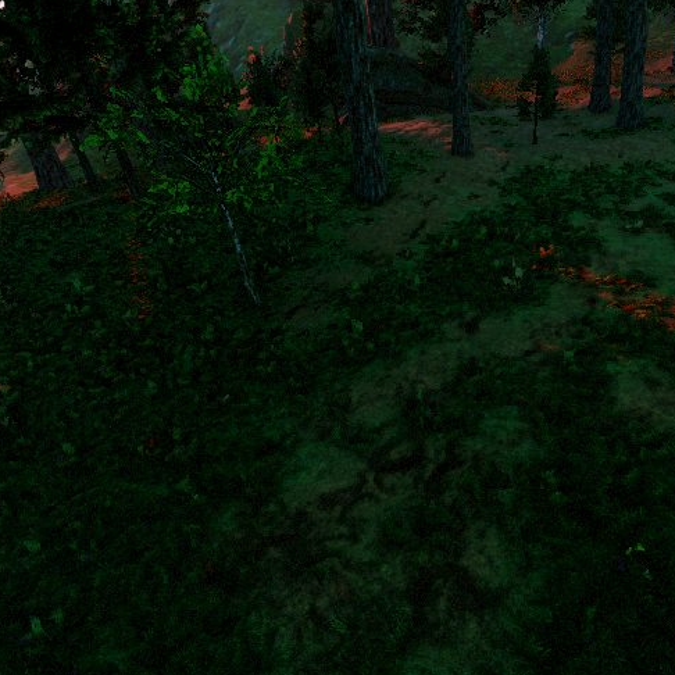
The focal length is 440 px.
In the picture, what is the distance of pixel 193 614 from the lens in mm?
5166

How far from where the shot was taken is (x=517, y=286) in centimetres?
951

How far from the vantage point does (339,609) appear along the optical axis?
15.8 feet

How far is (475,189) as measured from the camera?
15192 mm

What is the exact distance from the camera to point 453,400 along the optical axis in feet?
23.7

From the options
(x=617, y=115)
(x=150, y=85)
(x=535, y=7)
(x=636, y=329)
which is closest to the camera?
(x=636, y=329)

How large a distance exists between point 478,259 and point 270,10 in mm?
50325

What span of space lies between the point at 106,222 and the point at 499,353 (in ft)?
46.3

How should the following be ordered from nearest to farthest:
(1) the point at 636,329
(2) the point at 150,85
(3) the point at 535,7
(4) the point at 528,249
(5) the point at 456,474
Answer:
(5) the point at 456,474 → (1) the point at 636,329 → (4) the point at 528,249 → (2) the point at 150,85 → (3) the point at 535,7

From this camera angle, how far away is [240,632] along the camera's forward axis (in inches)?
191

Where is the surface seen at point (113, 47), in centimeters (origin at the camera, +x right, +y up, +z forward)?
(-697, 903, 1389)

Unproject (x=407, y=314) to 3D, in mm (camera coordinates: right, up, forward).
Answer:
(1587, 520, 9921)

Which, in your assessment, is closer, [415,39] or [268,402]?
[268,402]

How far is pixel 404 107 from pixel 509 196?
15424mm

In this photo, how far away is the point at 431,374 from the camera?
26.5 ft

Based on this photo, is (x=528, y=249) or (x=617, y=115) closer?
(x=528, y=249)

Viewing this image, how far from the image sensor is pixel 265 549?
18.7 ft

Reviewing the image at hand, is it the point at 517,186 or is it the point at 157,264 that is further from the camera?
the point at 517,186

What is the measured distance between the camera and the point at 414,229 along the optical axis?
13167 millimetres

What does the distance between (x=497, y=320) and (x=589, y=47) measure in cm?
3470

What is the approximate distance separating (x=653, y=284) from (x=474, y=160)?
10.6m

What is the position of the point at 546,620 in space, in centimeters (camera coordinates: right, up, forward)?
(198, -267, 419)

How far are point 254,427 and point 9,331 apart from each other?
763 centimetres
